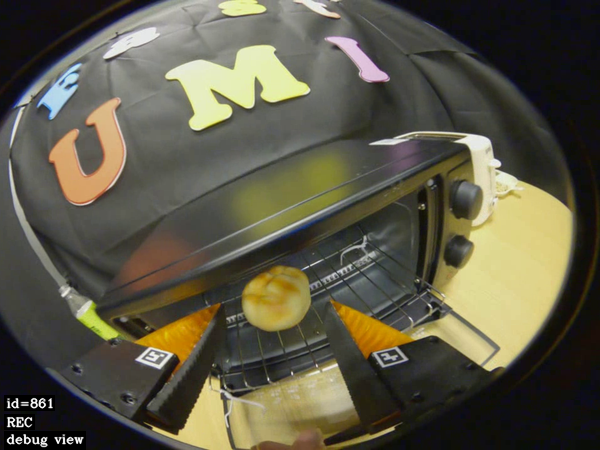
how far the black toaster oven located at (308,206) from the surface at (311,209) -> 0.7 cm or so.
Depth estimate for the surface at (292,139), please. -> The depth is 45.6 cm.
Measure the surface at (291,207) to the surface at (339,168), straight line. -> Straight line: 7.1 cm.
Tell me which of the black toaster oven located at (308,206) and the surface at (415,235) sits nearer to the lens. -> I'd say the black toaster oven located at (308,206).
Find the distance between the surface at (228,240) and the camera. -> 9.5 cm or so.
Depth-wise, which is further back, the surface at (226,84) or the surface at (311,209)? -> The surface at (226,84) is further.
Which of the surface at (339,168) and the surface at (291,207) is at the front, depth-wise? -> The surface at (291,207), by the look of it.
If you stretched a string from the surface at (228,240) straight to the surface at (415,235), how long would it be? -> 16.8 cm or so.
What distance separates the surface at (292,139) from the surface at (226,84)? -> Somewhere around 25.7 cm.
